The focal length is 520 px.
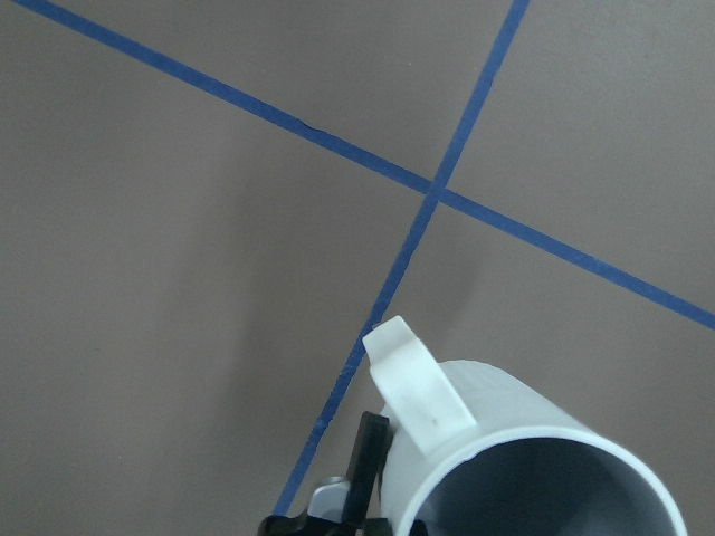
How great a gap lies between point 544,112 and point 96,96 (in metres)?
0.299

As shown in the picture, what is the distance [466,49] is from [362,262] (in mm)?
157

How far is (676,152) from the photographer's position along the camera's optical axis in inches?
13.74

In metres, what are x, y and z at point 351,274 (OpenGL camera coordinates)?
(-0.005, -0.002, -0.361)

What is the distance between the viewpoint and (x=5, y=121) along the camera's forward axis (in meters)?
0.349

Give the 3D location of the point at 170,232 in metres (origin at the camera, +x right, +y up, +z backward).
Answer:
(-0.129, 0.026, -0.358)

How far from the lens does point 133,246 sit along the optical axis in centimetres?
36.0

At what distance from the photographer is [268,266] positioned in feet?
1.184

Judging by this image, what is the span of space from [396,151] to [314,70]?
7.5 cm

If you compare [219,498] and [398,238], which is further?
[219,498]

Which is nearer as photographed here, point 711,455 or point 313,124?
point 313,124

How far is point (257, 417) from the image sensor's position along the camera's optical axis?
37.5 cm

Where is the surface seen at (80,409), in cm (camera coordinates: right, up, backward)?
(-20.0, -10.0, -37.5)

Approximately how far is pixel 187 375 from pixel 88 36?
0.239 m

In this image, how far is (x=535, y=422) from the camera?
0.174 m

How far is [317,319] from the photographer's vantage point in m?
0.366

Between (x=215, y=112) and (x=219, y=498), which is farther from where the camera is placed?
(x=219, y=498)

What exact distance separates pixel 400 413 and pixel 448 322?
197mm

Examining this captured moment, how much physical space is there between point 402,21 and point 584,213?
0.177 meters

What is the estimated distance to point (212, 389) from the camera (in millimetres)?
373

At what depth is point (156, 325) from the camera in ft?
1.203
